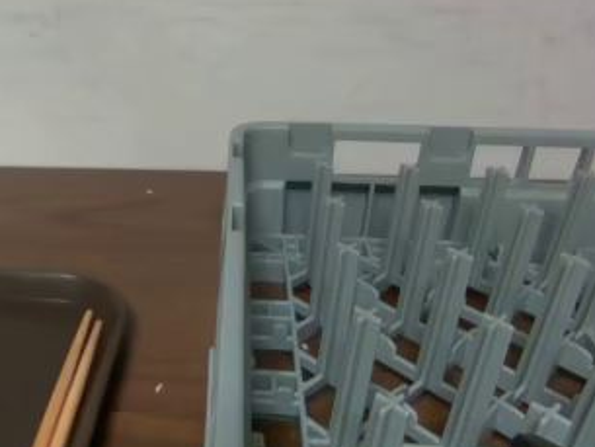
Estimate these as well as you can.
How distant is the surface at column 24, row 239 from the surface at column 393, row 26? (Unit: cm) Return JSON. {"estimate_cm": 35.3}
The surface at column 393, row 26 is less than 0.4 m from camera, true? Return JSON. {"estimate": false}
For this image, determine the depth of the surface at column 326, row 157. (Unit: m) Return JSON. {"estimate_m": 0.439}
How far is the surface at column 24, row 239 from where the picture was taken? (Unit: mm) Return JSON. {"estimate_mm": 465}
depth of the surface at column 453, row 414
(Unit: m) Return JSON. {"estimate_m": 0.296}
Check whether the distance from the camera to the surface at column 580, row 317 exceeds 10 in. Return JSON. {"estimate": true}
